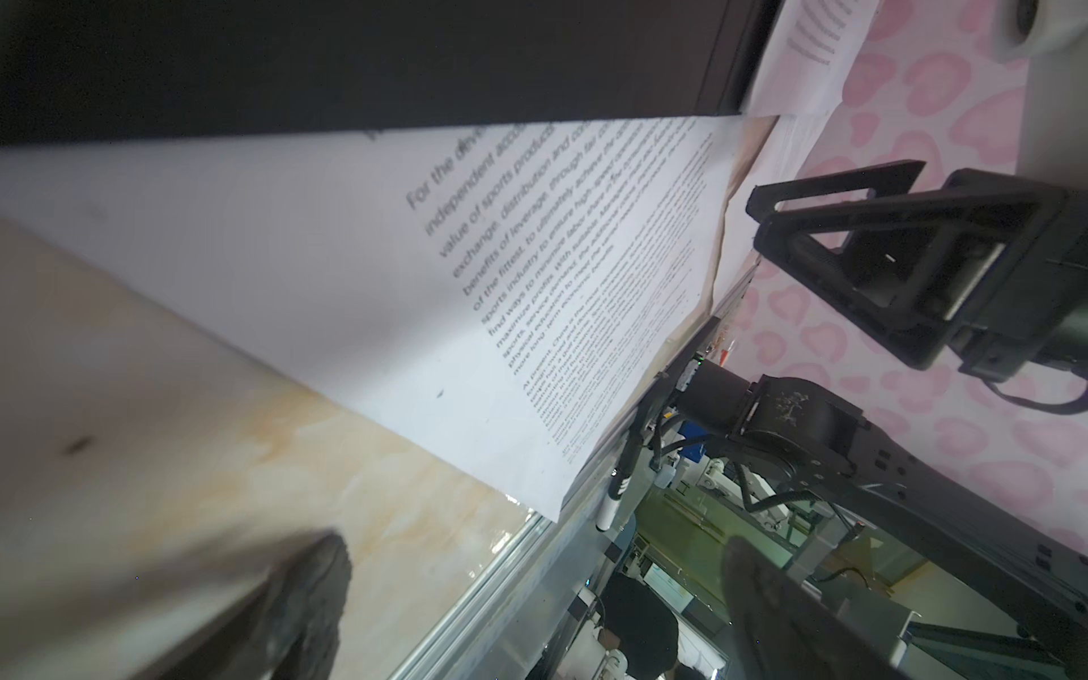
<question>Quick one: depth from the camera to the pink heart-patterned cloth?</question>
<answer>Depth: 443 millimetres.</answer>
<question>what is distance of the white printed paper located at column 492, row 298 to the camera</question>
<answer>That's 100 millimetres.</answer>
